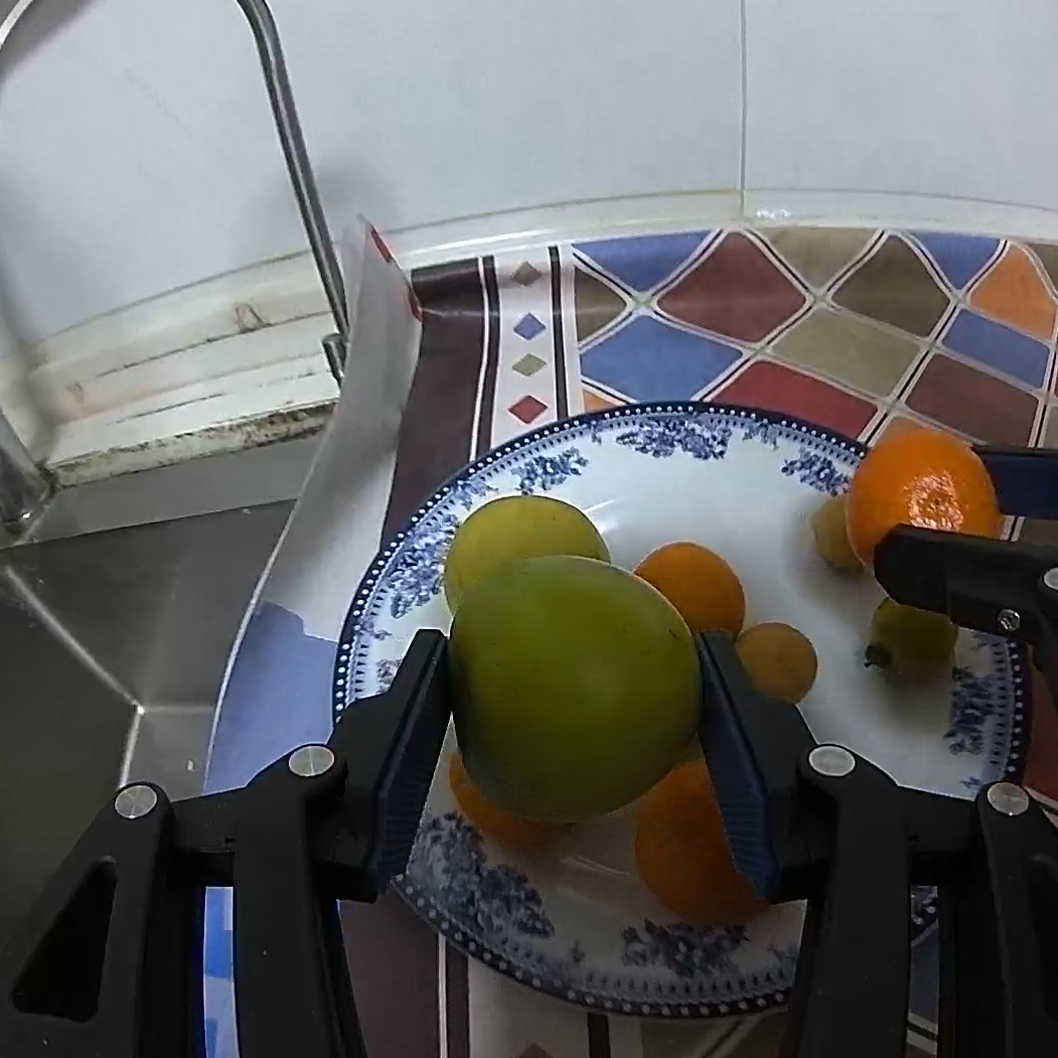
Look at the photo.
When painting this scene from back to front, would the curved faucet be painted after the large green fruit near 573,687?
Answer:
no
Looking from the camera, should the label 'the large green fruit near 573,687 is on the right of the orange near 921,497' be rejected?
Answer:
yes
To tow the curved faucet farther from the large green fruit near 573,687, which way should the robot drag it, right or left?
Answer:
left
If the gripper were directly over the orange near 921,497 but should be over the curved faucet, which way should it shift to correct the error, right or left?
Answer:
left
